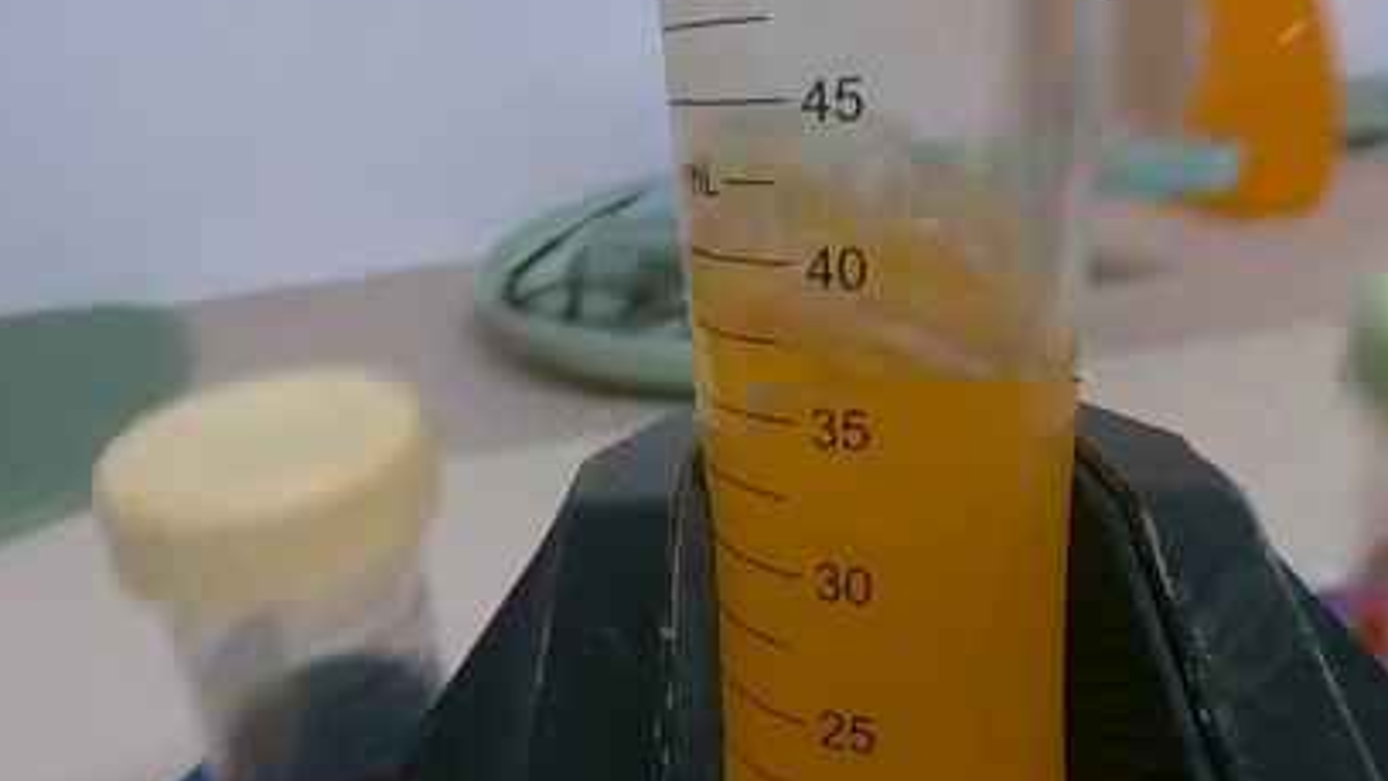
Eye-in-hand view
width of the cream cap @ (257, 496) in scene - 3.4 cm
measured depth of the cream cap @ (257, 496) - 14.0 cm
